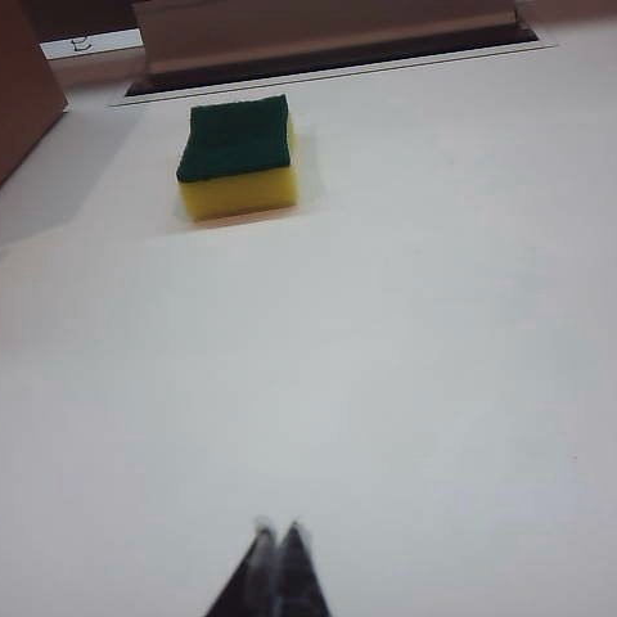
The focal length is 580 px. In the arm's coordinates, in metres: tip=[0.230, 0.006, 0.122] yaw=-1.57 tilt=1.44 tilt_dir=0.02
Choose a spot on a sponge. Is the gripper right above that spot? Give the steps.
Sponge: at (238, 157)
Where the gripper would land: below the image
Gap right in the image ≈ -0.066 m
Gap up in the image ≈ 0.286 m
Image right, in the arm's axes = (cos(yaw), sin(yaw)) = (cos(-1.57), sin(-1.57)) = (0.001, -1.000)
Image up, in the arm's axes = (-sin(yaw), cos(yaw)) = (1.000, 0.001)
Move = gap right · image right + gap up · image up = -0.066 · (0.001, -1.000) + 0.286 · (1.000, 0.001) = (0.286, 0.066) m
Target = tip + move = (0.230, 0.006) + (0.286, 0.066) = (0.516, 0.072) m
Distance to move = √(0.286² + 0.066²) = 0.294 m
Lined up (within 0.02 m)? 0.294 ≥ 0.02, so no
